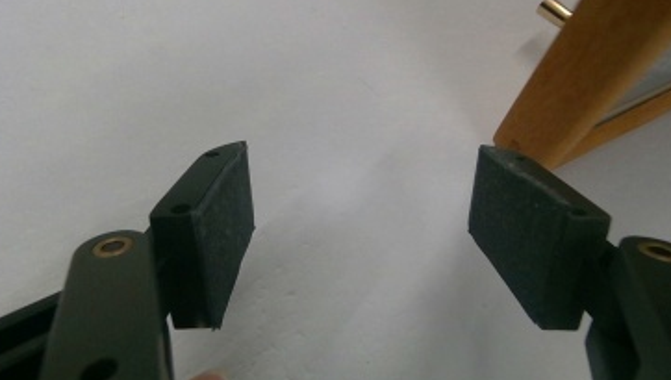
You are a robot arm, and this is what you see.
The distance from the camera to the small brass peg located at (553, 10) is 17 cm.
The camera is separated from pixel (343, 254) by 13 cm.
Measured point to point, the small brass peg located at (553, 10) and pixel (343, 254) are 14 cm apart.
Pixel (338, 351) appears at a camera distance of 11 cm.
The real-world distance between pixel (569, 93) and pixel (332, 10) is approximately 11 cm.
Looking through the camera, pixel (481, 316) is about 12 cm away.
